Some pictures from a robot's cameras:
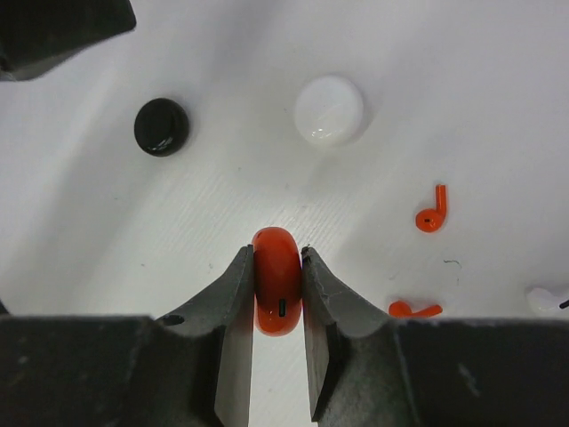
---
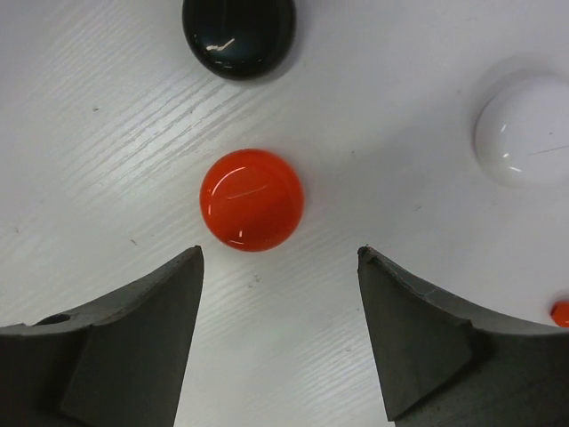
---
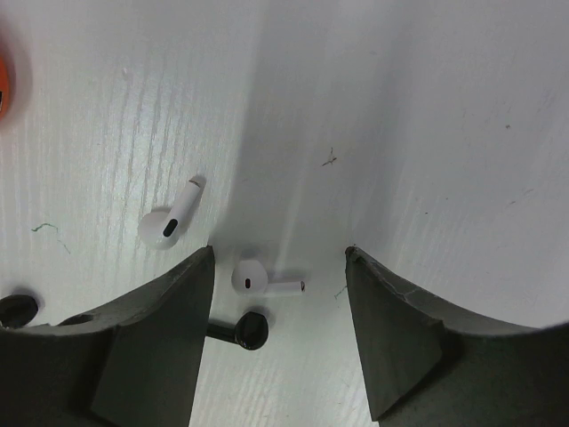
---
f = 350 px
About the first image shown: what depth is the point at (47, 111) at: 0.350 m
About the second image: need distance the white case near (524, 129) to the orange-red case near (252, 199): 0.124 m
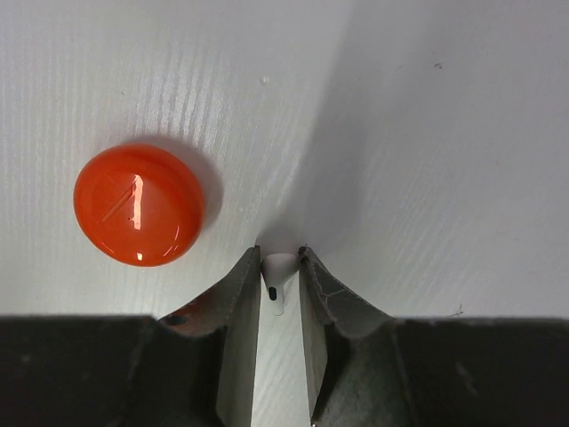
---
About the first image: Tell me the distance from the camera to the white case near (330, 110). 0.234 m
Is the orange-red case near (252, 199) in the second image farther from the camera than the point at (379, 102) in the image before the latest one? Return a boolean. true
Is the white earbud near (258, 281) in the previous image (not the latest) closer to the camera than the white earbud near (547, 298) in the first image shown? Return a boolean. true
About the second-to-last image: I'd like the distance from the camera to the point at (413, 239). 0.152 m
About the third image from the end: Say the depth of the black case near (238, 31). 0.142 m
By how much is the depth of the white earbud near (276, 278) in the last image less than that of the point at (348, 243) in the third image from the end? 0.036 m
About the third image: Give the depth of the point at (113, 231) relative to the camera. 0.147 m
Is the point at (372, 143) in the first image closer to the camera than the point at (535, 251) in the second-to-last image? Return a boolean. false
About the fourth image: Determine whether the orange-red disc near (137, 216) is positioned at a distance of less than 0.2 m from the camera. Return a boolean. true
